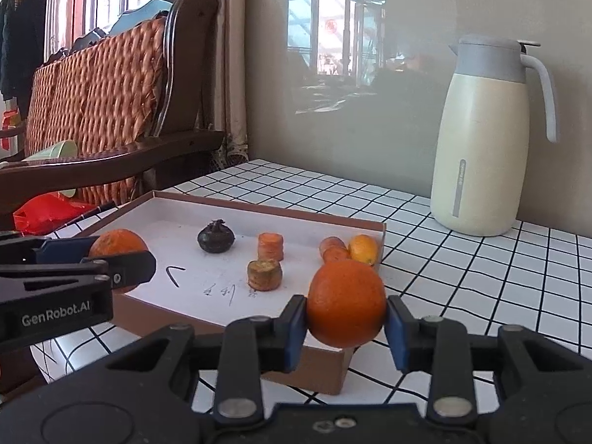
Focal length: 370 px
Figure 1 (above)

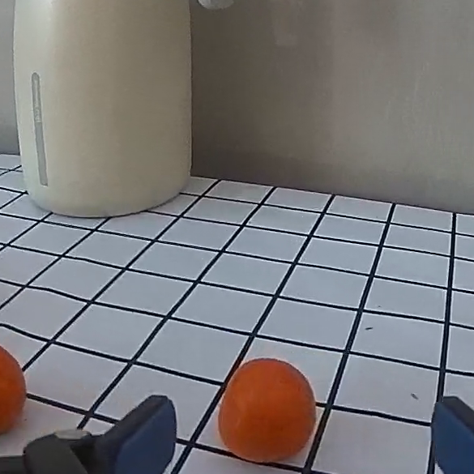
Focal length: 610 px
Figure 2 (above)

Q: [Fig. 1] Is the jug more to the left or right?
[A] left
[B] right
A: [B]
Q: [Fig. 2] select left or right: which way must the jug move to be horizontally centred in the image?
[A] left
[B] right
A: [B]
